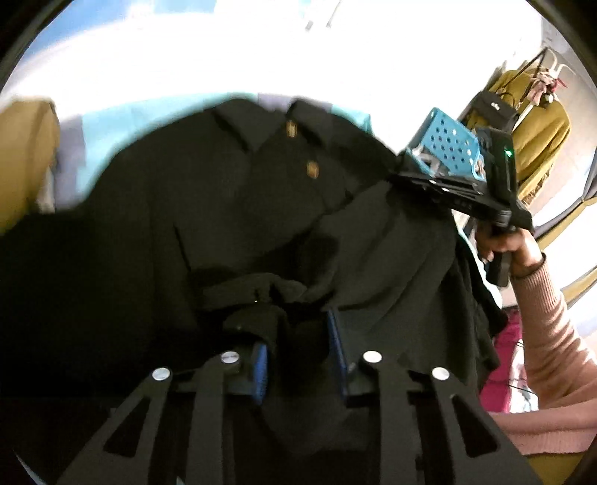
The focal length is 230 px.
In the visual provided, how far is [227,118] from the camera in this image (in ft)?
0.684

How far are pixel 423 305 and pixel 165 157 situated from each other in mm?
272

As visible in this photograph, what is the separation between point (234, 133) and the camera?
0.212 metres

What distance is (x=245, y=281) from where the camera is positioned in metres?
0.131

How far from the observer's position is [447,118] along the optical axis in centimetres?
57.9

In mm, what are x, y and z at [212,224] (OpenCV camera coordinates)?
(-66, -23, 167)

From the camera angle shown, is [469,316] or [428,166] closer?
[469,316]

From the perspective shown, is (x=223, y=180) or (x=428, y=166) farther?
(x=428, y=166)

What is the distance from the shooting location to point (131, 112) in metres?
0.190

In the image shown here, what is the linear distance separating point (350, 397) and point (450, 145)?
0.877 meters

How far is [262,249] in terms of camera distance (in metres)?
0.175

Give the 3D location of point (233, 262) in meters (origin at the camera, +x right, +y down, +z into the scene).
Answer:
(-0.047, 0.005, 0.161)

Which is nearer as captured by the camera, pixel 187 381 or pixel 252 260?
pixel 187 381

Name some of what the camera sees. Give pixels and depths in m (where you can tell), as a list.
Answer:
- pink sleeve (552, 336)
- large black jacket (231, 209): 0.179 m
- mustard coat (537, 131)

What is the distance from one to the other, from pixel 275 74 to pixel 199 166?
0.240 metres

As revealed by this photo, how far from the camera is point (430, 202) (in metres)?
0.260

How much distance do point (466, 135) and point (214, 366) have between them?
0.890 meters

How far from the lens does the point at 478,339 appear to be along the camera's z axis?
22.5 cm
